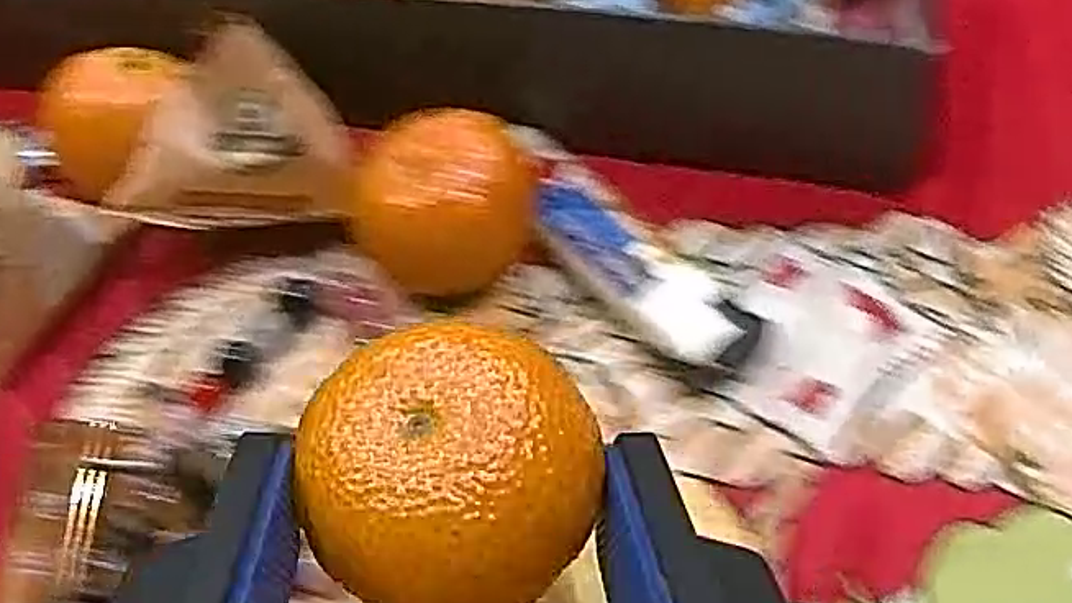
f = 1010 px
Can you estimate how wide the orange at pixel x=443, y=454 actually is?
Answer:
Close to 36 mm.
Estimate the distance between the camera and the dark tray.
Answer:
Roughly 201 mm.
